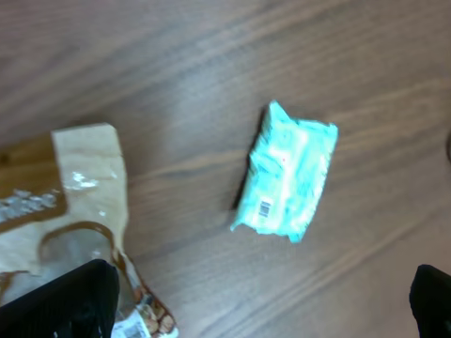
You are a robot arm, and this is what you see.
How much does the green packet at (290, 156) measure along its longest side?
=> I'd guess 114 millimetres.
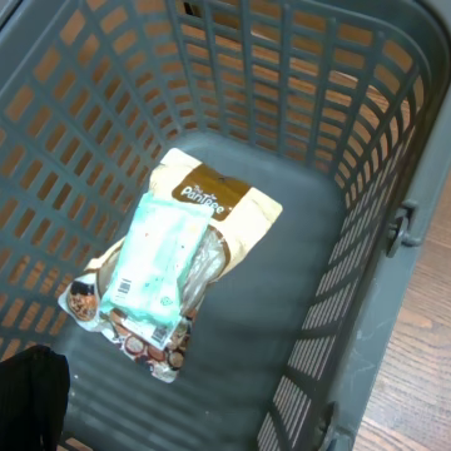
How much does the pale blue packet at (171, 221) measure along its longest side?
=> I'd guess 137 millimetres.
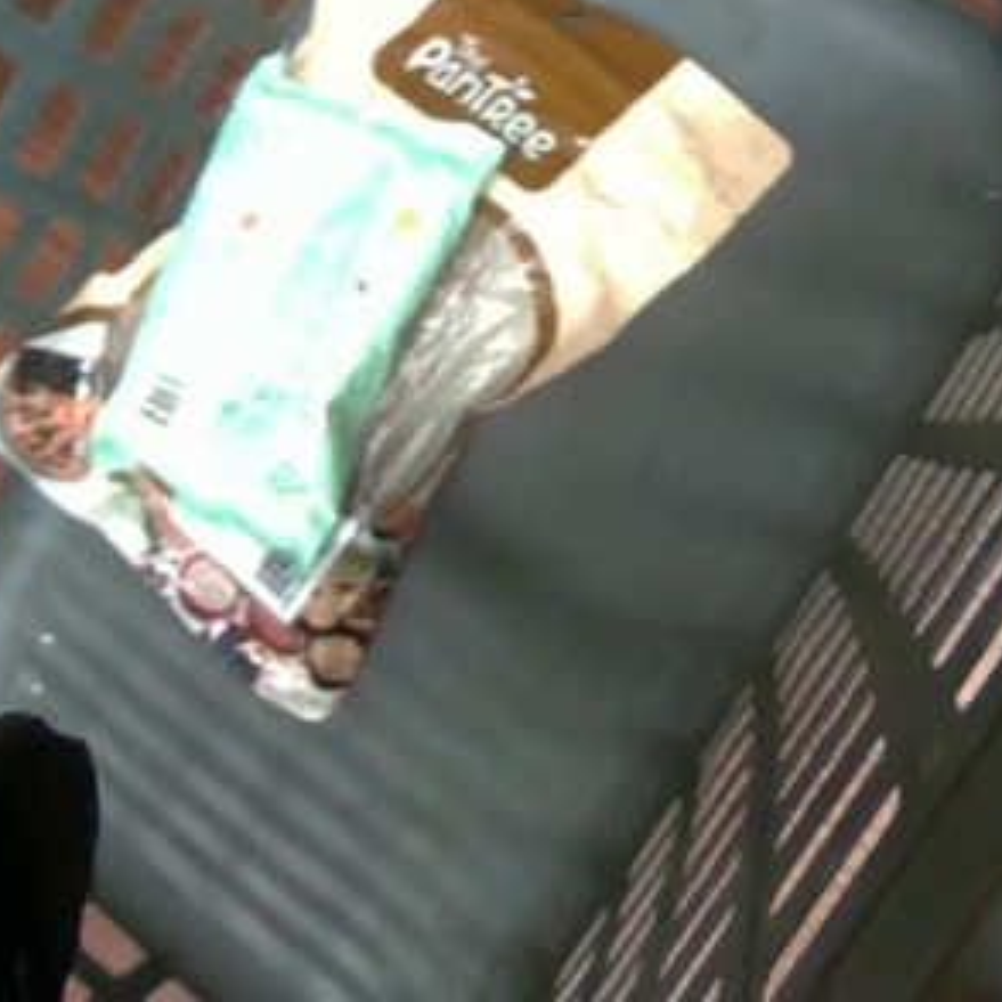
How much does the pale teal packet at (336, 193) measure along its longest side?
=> I'd guess 130 millimetres.
